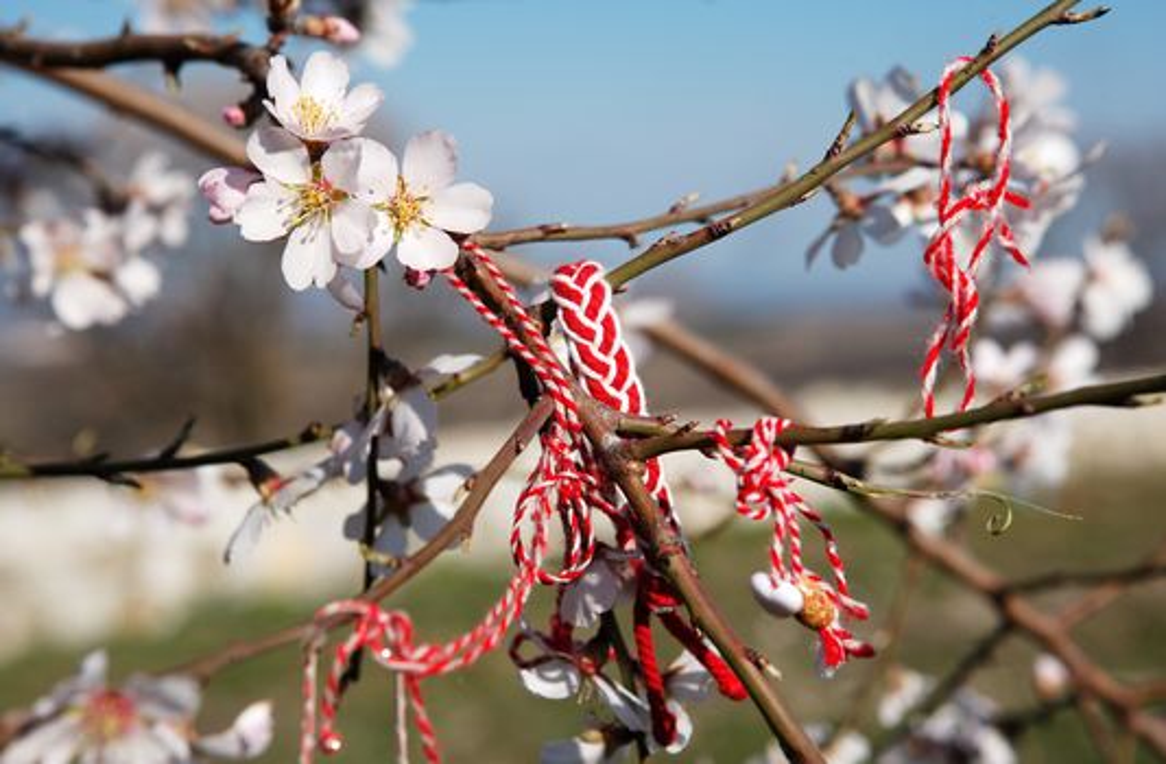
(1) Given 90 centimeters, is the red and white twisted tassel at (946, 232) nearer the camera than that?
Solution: yes
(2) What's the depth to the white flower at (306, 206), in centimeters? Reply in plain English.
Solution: Maybe 44.5 centimeters.
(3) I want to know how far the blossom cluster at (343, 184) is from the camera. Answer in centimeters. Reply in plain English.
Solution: I'd estimate 44.2 centimeters.
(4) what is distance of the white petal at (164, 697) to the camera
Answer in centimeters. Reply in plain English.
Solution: The camera is 50.5 centimeters from the white petal at (164, 697).
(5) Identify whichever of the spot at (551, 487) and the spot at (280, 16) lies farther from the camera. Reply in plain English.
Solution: The spot at (280, 16) is further.
